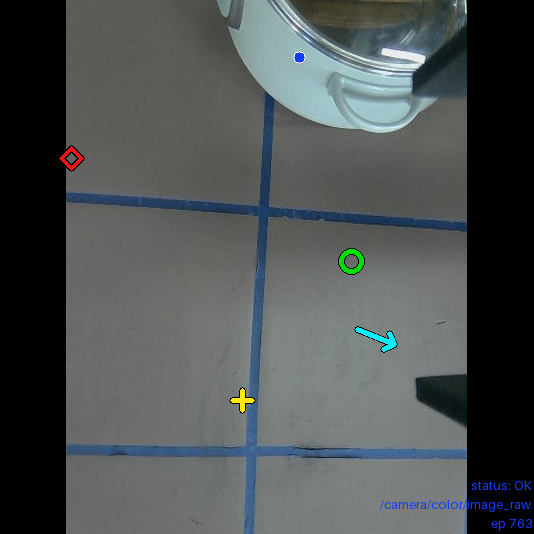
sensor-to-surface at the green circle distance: 47 cm
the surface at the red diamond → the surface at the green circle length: 29 cm
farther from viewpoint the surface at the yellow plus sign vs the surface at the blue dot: the surface at the yellow plus sign
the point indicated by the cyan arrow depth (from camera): 47 cm
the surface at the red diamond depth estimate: 43 cm
